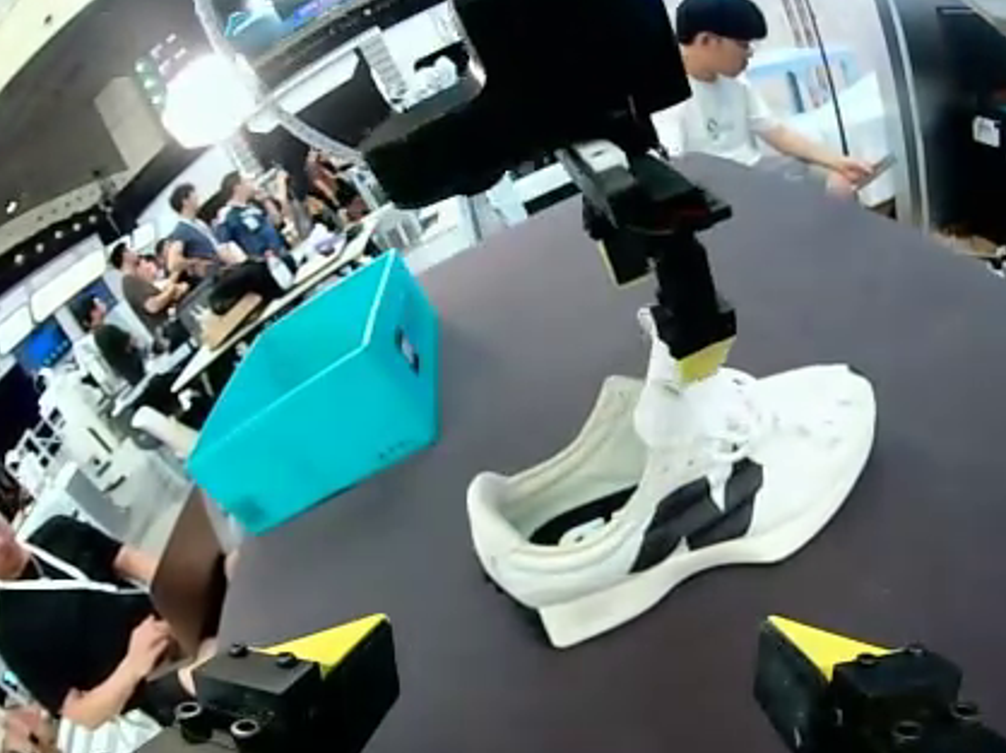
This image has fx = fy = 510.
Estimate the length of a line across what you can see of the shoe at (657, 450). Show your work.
Physical size ≈ 14.2 cm
Edges: (606, 379), (738, 563)
Size in pixels = sqrt((738 - 606)^2 + (563 - 379)^2) = 226 px
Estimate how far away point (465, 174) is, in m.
0.15
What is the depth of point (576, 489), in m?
0.34
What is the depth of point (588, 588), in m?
0.29
